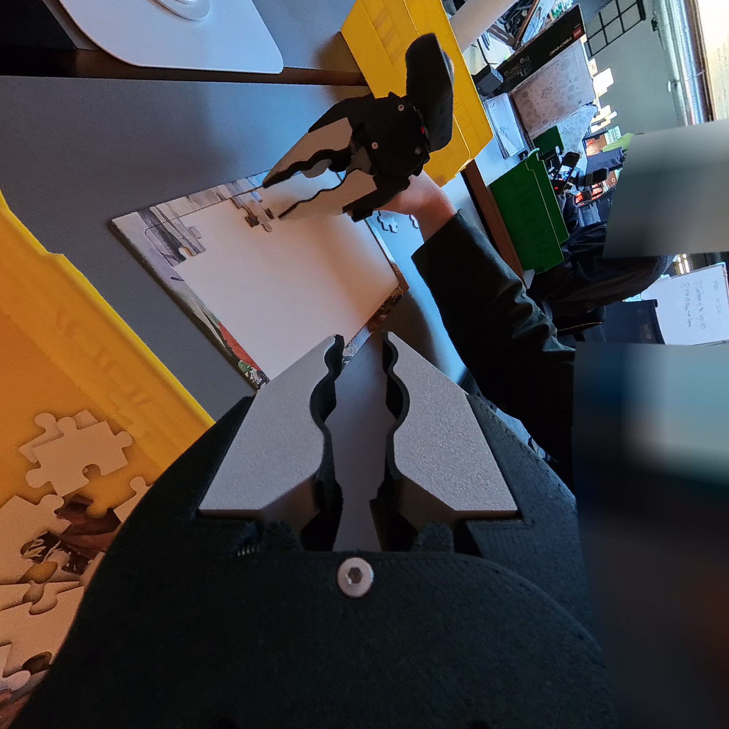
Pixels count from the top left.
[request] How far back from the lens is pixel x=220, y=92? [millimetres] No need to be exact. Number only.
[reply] 308
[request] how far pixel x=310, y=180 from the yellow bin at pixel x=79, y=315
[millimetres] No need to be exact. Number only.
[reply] 319
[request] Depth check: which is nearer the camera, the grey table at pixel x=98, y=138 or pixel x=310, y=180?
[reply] grey table at pixel x=98, y=138
